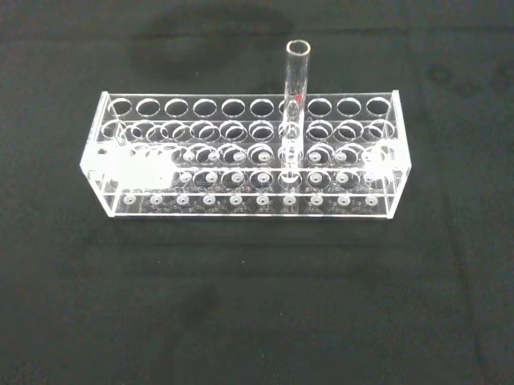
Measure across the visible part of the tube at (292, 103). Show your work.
Physical span ≈ 1.5 cm
Edge pixels: (284, 103), (304, 104)
Apparent span = √((304 − 284)² + (104 − 103)²) = 20 px
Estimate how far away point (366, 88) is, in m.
0.52
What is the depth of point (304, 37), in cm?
56.4
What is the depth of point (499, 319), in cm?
37.3
